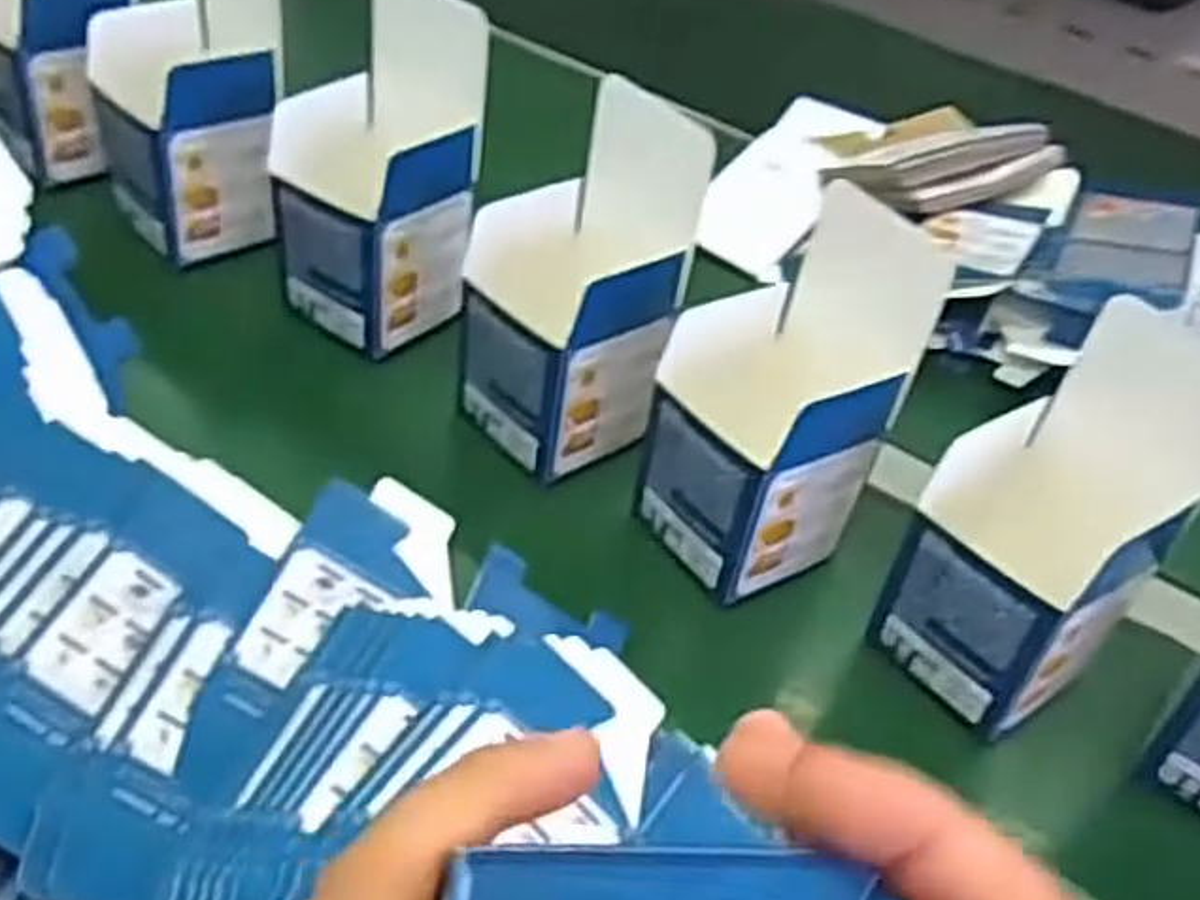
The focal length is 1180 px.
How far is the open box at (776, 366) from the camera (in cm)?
57.9
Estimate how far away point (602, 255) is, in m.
0.574
